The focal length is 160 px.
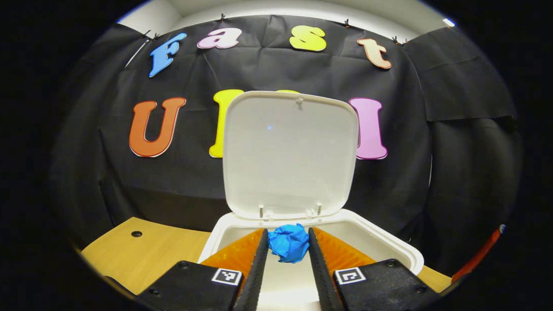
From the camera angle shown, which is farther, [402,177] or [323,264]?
[402,177]

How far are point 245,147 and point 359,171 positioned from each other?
539 millimetres

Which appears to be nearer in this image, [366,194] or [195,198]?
[195,198]

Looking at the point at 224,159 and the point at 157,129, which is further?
the point at 157,129

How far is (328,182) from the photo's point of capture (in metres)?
0.22

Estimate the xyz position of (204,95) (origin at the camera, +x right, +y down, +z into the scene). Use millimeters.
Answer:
(-287, -269, 552)

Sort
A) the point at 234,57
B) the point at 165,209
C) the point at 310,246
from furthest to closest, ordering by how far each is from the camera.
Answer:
the point at 234,57 → the point at 165,209 → the point at 310,246

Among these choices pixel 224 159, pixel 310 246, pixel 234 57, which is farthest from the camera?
pixel 234 57

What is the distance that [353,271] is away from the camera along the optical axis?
55mm

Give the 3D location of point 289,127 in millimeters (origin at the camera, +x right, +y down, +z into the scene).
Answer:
(16, -40, 203)

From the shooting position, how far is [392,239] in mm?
117

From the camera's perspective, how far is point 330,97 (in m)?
0.59

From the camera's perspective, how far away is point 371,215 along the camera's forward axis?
59.9 cm

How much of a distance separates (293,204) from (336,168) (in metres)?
0.08

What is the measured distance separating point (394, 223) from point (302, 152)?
711 millimetres

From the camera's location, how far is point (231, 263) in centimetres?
7.9

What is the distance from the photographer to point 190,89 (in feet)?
1.79

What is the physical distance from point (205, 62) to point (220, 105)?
28.1cm

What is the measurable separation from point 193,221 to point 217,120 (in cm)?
44.0

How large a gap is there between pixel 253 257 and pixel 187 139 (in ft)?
1.85

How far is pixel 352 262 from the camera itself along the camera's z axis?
71 millimetres

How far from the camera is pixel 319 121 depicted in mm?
204

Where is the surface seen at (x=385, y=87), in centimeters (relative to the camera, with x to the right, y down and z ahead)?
(51.7, -38.8, 58.5)
